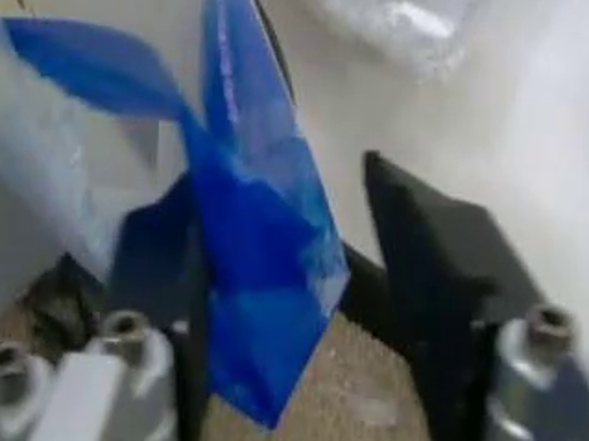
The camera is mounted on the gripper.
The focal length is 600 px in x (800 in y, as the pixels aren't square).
Comparing how far point (552, 83) and point (229, 146) are from the camera, the farther is point (552, 83).
Comparing how far point (296, 15) and point (277, 297) are from the camera, the farther is point (296, 15).
The distance of point (277, 297) from point (434, 139) is about 36 cm.
By my estimate, point (434, 139) is 46 cm from the camera.
